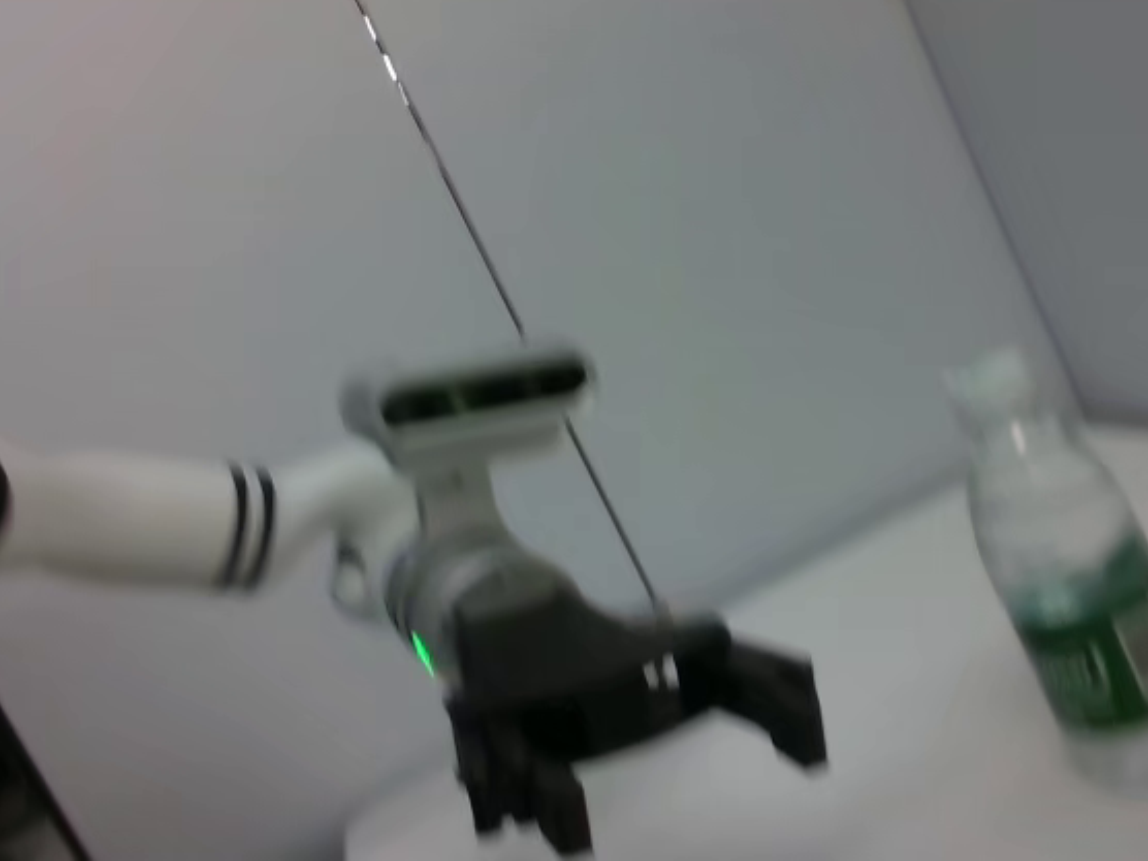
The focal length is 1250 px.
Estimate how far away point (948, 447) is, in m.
0.950
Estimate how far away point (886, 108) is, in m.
0.925
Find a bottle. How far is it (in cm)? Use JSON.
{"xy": [1064, 550], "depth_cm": 46.1}
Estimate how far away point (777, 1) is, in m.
0.901
